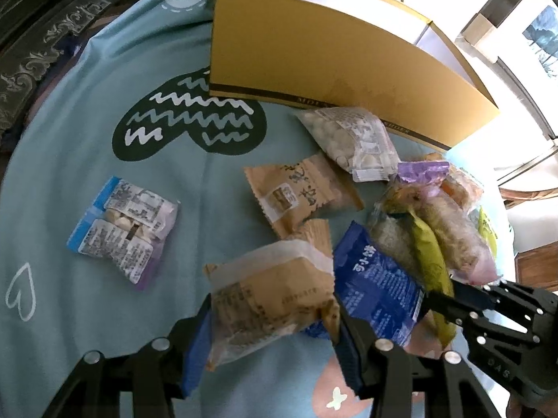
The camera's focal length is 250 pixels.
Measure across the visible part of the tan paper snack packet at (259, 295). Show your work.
True size ≈ 5.5 cm
Endpoints: (212, 308), (333, 276)
Apparent size = √((333 − 212)² + (308 − 276)²) = 125 px
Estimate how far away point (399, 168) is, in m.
0.16
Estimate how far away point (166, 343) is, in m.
0.07
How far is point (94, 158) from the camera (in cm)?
17.3
